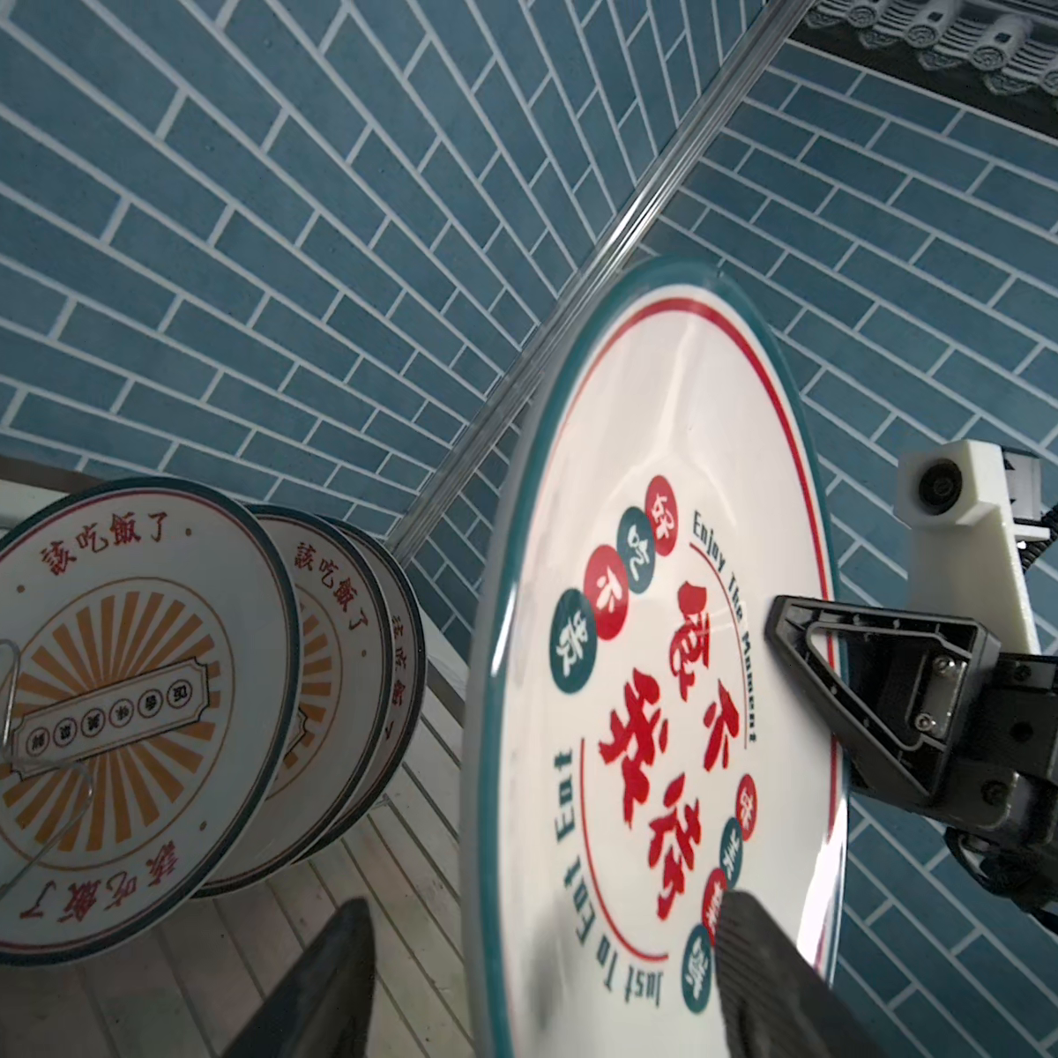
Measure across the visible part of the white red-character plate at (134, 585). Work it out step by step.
Real size ≈ 18.1 cm
Opposite edges: (98, 487), (98, 951)
Size in pixels = 951 − 487 = 464 px
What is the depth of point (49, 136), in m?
0.40
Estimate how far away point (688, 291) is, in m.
0.13
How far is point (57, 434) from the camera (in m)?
0.51
